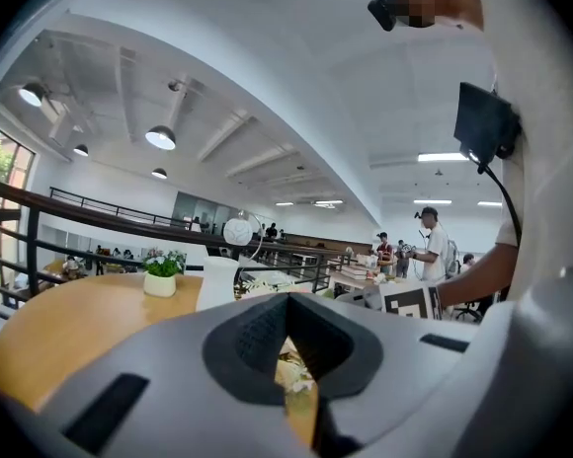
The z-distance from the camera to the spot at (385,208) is 500.1 cm.
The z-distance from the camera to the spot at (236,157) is 456.1 cm.
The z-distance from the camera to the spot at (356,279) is 137.8 cm.
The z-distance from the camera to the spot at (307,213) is 622.4 cm.
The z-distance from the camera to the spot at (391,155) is 296.5 cm.
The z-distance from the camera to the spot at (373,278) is 132.8 cm.
